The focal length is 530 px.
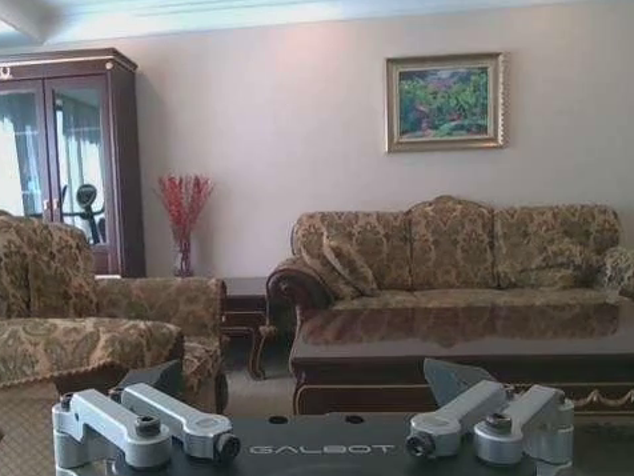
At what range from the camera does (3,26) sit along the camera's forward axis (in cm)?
323.5

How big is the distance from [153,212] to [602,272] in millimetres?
2843

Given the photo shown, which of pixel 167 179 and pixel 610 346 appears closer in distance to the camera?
pixel 610 346

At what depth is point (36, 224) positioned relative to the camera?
6.334 ft

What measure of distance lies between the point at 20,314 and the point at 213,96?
7.500 ft

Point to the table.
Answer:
(489,340)

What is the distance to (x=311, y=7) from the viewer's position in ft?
11.580

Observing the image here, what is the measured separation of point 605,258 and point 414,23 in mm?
1875

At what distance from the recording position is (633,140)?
11.501 feet

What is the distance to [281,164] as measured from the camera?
11.766ft

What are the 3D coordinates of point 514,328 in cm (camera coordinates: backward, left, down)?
(-192.9, -70.6, 32.7)

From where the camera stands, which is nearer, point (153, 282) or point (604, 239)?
point (153, 282)

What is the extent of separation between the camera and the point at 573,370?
159.6cm

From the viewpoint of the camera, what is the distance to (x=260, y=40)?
355.3 cm

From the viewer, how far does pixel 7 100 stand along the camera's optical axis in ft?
10.617

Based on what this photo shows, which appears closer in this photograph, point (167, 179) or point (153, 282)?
point (153, 282)

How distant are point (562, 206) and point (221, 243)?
219.6cm

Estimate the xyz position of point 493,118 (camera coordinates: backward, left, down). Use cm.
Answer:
(-352.1, -114.2, -78.0)
